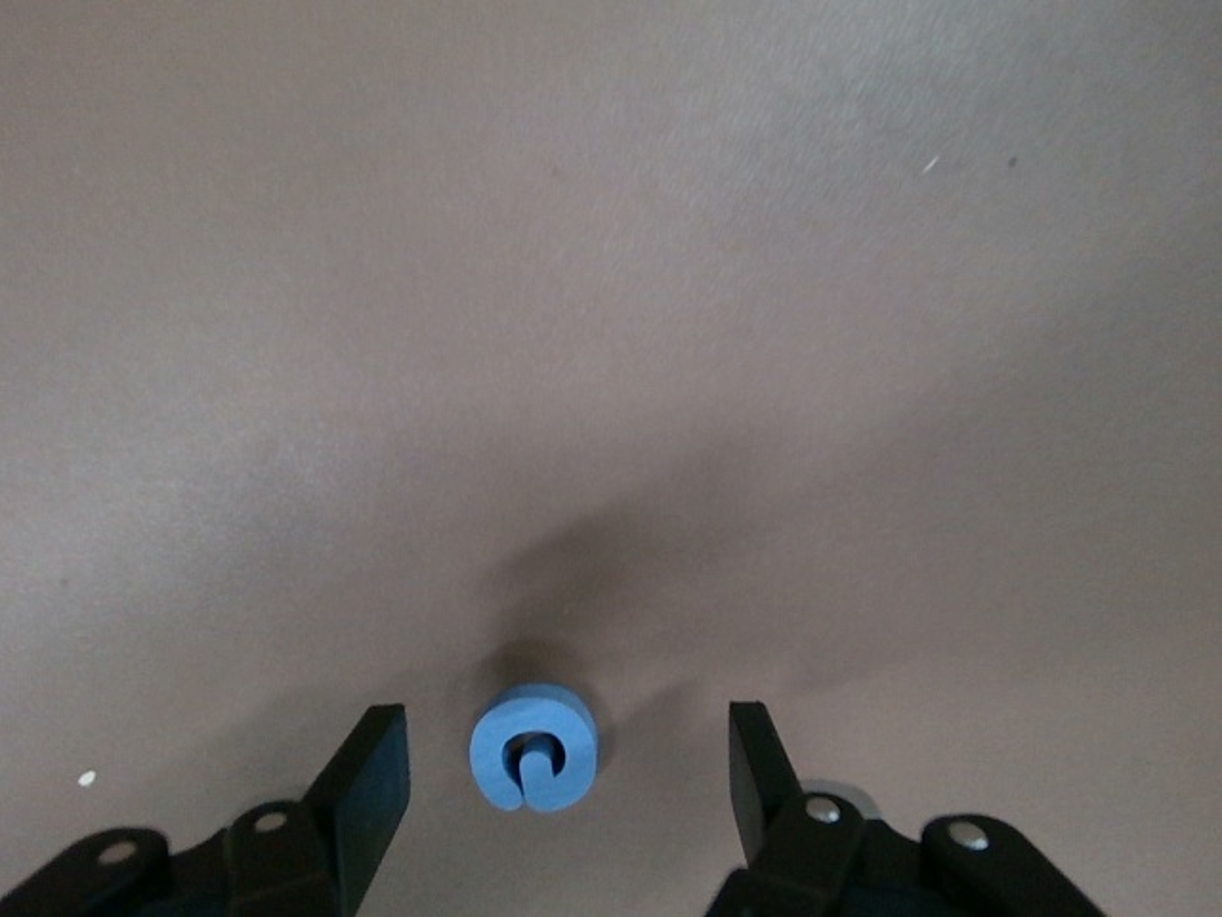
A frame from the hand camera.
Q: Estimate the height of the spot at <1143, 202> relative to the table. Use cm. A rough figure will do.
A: 0
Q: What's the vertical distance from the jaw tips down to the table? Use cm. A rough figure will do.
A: 2
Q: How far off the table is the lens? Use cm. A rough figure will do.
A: 17
